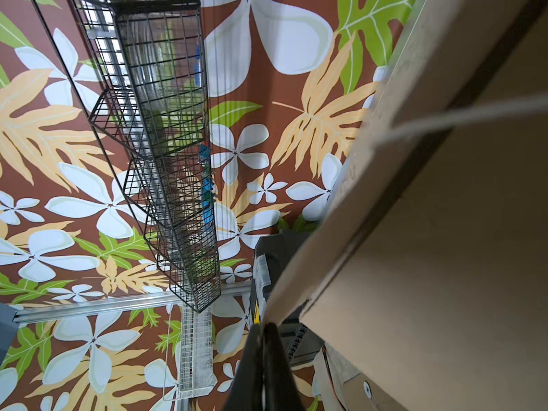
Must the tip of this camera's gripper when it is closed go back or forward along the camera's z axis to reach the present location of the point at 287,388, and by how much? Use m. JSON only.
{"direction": "back", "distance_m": 0.032}

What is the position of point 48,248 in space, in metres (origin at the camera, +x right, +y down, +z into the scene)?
(-0.546, 0.097, 0.525)

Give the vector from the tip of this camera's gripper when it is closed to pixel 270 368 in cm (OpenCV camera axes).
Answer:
(0.3, -0.5, -2.5)

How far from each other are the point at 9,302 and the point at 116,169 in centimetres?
66.8

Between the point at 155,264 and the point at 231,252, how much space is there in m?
0.228

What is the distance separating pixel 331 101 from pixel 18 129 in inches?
19.70

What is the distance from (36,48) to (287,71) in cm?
32.8

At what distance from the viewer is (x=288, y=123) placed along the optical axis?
0.429 meters

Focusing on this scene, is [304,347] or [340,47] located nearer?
[340,47]

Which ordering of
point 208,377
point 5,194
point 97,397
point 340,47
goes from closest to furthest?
point 340,47 < point 5,194 < point 208,377 < point 97,397

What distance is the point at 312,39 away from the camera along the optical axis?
0.337 m

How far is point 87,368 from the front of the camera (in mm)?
668

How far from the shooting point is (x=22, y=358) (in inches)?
25.71

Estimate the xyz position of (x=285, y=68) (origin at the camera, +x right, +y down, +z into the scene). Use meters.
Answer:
(0.017, -0.198, 0.358)

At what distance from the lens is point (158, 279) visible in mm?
743

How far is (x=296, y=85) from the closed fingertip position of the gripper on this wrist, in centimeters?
37.1

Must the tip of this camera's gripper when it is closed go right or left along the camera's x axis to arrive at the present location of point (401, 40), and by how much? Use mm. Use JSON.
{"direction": "right", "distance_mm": 193}

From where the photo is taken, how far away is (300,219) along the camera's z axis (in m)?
0.665

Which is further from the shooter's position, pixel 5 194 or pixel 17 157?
pixel 5 194

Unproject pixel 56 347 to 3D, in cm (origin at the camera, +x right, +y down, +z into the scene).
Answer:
(-68.5, 41.6, 68.5)

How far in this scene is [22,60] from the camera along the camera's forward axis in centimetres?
27.1

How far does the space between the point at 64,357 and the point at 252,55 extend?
3.119 feet

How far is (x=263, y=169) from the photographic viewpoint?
19.56 inches

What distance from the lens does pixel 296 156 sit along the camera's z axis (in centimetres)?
49.0

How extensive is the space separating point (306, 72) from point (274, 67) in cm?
5.4

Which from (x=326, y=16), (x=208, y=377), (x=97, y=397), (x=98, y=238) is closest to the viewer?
(x=326, y=16)

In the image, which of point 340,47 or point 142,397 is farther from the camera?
point 142,397
